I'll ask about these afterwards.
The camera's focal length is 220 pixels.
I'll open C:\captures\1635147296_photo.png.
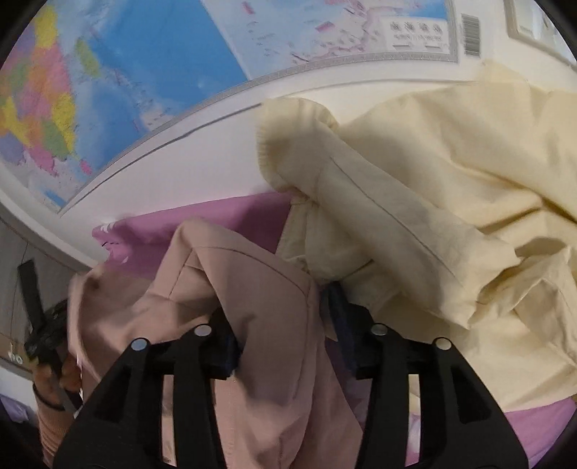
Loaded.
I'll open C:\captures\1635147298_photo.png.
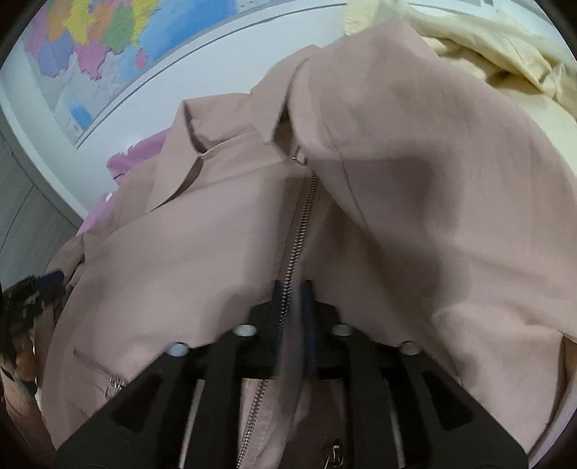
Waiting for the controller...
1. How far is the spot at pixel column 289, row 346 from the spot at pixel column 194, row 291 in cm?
7.1 cm
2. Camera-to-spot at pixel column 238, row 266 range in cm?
13.3 cm
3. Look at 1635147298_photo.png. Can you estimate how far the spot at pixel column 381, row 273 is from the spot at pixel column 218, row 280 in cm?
9.5 cm
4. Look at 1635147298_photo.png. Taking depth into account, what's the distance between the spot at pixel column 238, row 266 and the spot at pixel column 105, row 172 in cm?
74.9 cm
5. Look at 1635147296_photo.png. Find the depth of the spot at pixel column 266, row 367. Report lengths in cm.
7.2 cm
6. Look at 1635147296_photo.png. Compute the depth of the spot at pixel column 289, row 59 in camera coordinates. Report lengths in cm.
10.5 cm
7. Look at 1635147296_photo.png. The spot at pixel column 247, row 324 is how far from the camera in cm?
7.9 cm
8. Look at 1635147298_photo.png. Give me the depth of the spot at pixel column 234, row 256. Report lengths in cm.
13.8 cm
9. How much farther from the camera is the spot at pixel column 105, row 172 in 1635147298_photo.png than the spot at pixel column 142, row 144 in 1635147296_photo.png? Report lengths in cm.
35.6 cm
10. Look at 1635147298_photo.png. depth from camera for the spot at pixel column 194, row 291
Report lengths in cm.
13.0 cm
